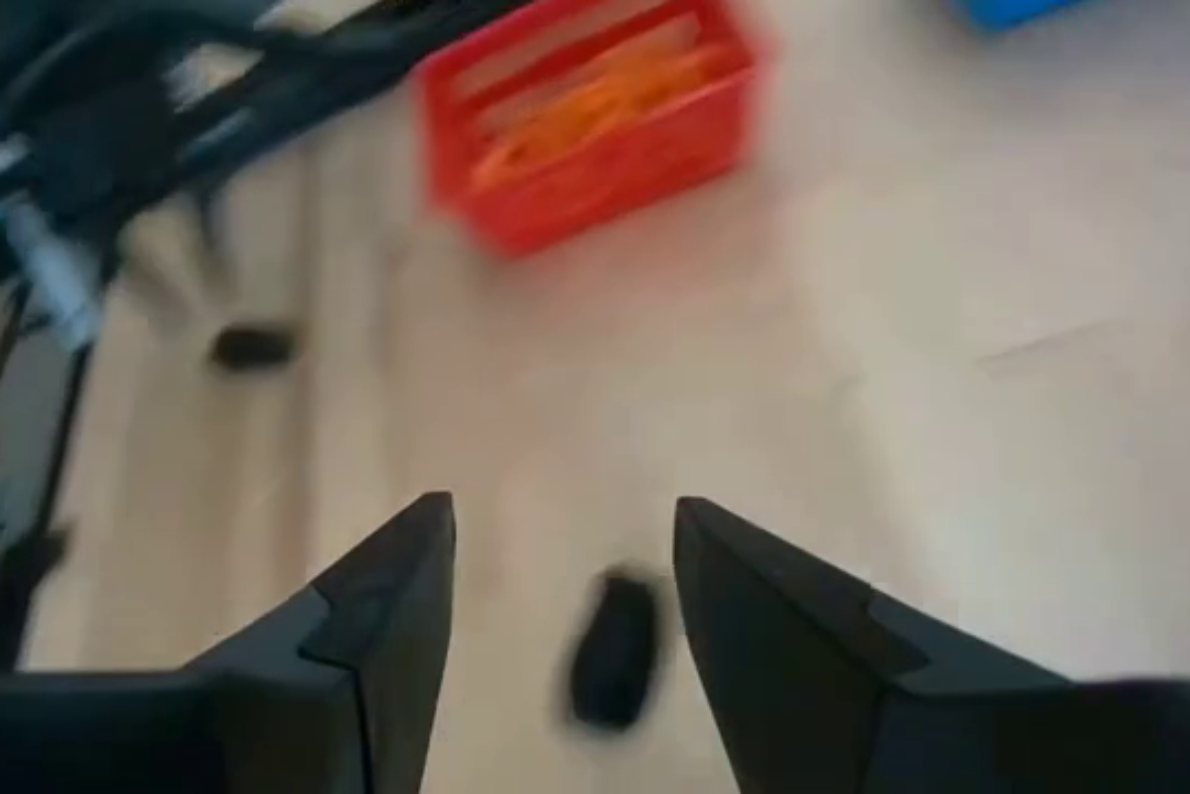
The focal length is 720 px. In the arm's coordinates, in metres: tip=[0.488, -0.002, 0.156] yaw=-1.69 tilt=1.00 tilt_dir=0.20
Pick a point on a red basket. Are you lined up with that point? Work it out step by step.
Red basket: pixel (492, 73)
Spot straight below the gripper: (748, 693)
Gap right in the image ≈ -0.070 m
Gap up in the image ≈ 0.309 m
Image right, in the arm's axes = (cos(yaw), sin(yaw)) = (cos(-1.69), sin(-1.69)) = (-0.119, -0.993)
Image up, in the arm's axes = (-sin(yaw), cos(yaw)) = (0.993, -0.119)
Move = gap right × image right + gap up × image up = -0.070 × (-0.119, -0.993) + 0.309 × (0.993, -0.119) = (0.315, 0.033) m
Target = tip + move = (0.488, -0.002) + (0.315, 0.033) = (0.803, 0.031) m
Distance to move = √(0.315² + 0.033²) = 0.317 m
Lined up (within 0.02 m)? 0.317 ≥ 0.02, so no
